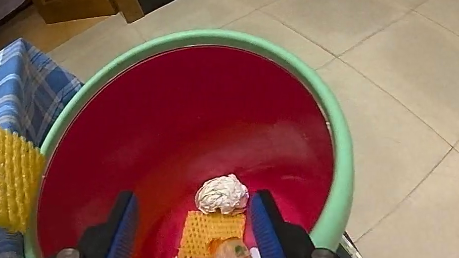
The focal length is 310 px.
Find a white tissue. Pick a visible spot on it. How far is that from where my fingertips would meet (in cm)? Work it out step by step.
Where the fingertips would meet: at (195, 205), depth ≈ 12.9 cm
White tissue: at (221, 193), depth ≈ 38.4 cm
Forward = object depth - fingertip depth = 38.4 - 12.9 = 25.5 cm
Right of the fingertips ≈ 3.5 cm
Down from the fingertips ≈ 5.7 cm
Total distance = √(forward² + right² + down²) = √(25.5² + 3.5² + 5.7²) = 26.4 cm
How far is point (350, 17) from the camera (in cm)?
109.9
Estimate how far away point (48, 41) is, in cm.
191.6
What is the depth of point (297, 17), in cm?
120.0
